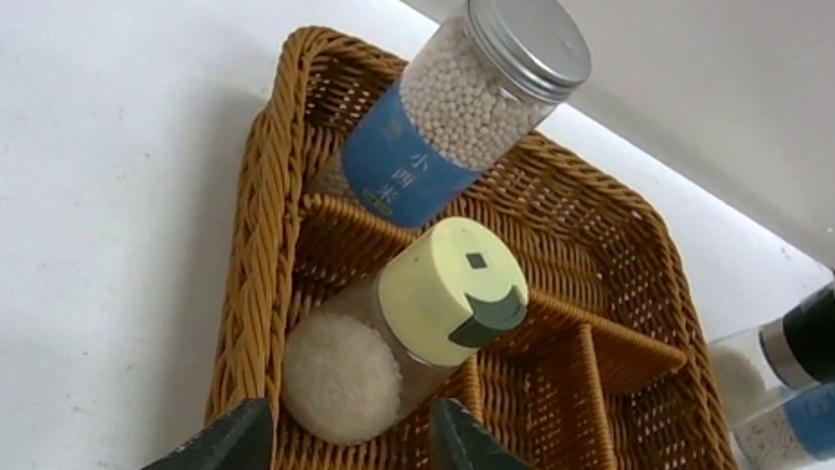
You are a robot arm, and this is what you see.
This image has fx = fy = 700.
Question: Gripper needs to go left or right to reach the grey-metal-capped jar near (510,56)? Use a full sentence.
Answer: To reach the grey-metal-capped jar near (510,56), the hand has to go right.

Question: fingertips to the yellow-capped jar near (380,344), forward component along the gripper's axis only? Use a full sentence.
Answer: To be level with the yellow-capped jar near (380,344), the gripper must still advance 8.5 centimetres.

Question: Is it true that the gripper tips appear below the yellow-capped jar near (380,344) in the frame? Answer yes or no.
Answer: Yes.

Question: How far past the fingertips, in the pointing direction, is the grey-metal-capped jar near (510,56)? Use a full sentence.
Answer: The gripper's remaining advance to be level with the grey-metal-capped jar near (510,56) is 16.9 centimetres.

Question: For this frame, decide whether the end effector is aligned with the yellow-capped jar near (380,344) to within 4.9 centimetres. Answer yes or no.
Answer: no

